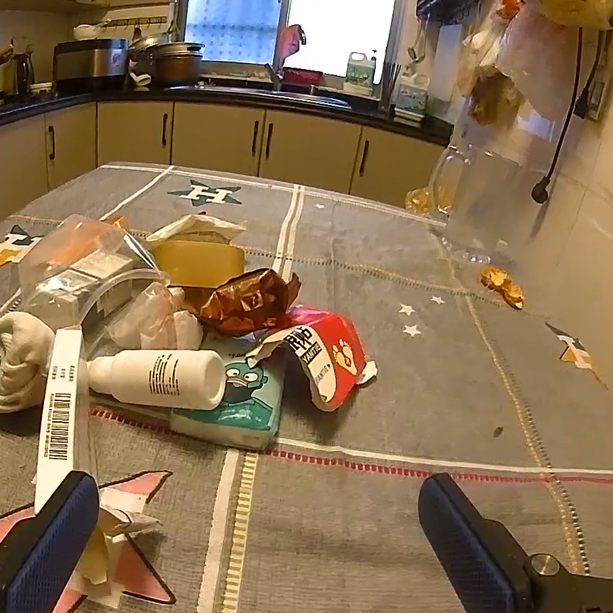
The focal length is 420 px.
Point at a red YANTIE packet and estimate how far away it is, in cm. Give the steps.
Pixel: (326, 357)
Edges: (286, 326), (352, 390)
Size in the image = √((352 − 286)² + (390 − 326)²) = 92 px
Physical size ≈ 5.6 cm
Distance = focal length × physical size / size in the image = 420 × 5.6 / 92 = 25.6 cm
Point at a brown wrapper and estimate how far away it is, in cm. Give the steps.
Pixel: (242, 300)
Edges: (241, 274), (258, 330)
Size in the image = √((258 − 241)² + (330 − 274)²) = 59 px
Physical size ≈ 3.6 cm
Distance = focal length × physical size / size in the image = 420 × 3.6 / 59 = 25.6 cm
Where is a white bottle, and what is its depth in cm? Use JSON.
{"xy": [158, 378], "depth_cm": 20.3}
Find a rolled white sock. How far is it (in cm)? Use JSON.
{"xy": [5, 360], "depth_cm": 19.1}
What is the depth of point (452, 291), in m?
0.412
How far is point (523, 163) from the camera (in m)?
0.728
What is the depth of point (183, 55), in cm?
152.4
